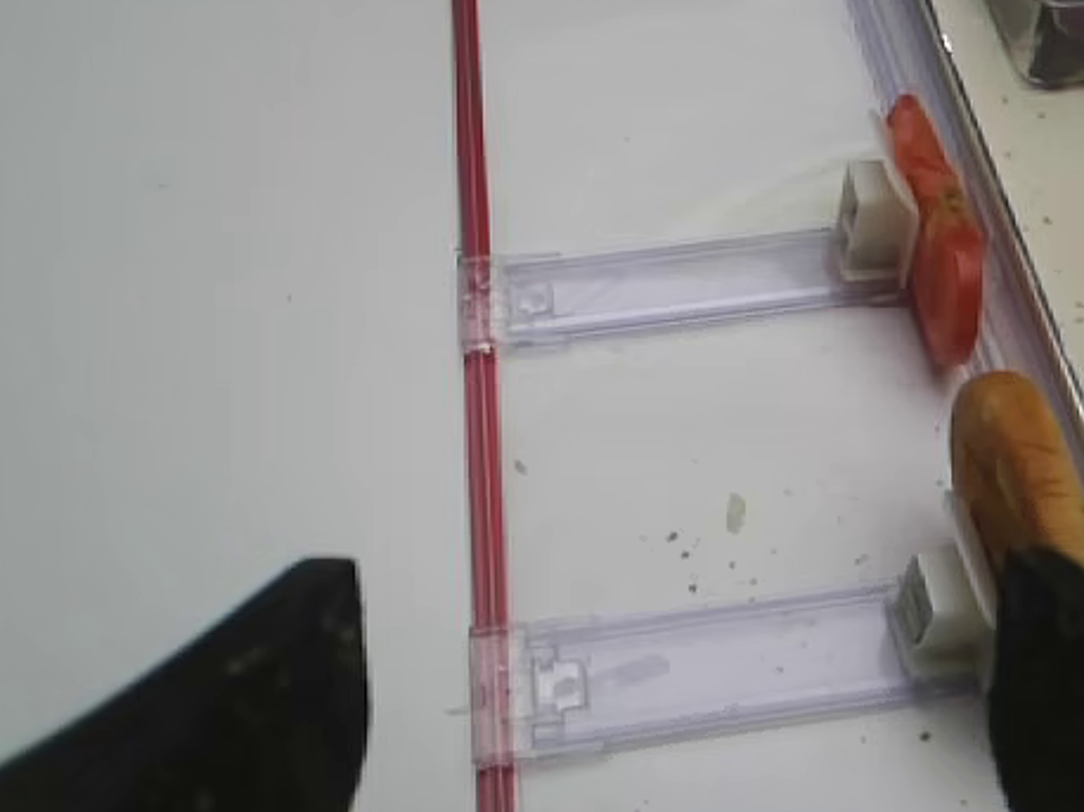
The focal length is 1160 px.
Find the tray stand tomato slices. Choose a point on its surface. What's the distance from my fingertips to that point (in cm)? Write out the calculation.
Where the fingertips would meet: at (682, 633), depth ≈ 12.1 cm
Tray stand tomato slices: at (938, 242), depth ≈ 35.8 cm
Forward = object depth − fingertip depth = 35.8 − 12.1 = 23.7 cm
Right of the fingertips ≈ 8.1 cm
Down from the fingertips ≈ -6.6 cm
Straight-line distance = √(forward² + right² + down²) = √(23.7² + 8.1² + (-6.6)²) = 25.9 cm
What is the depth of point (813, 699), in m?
0.328
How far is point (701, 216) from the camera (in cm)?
42.8
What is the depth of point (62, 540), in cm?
36.2
